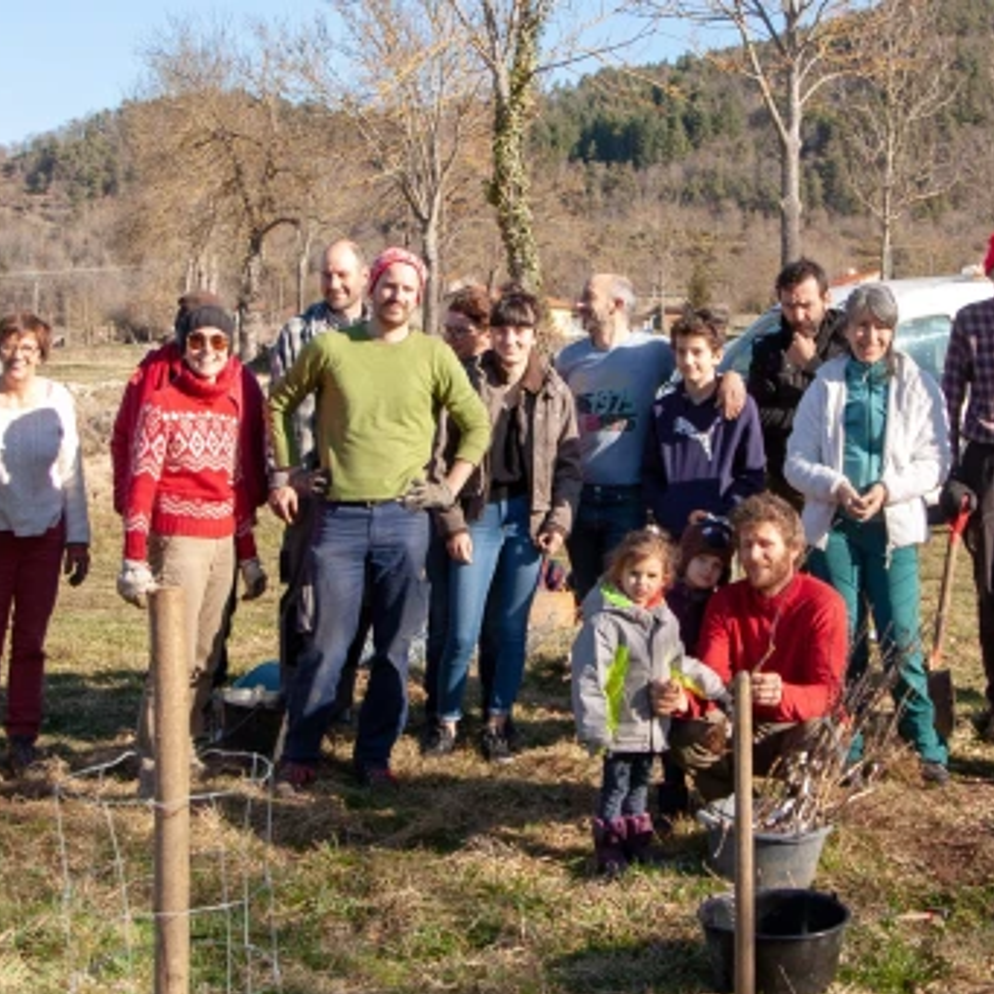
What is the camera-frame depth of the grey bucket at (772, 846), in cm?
499.6
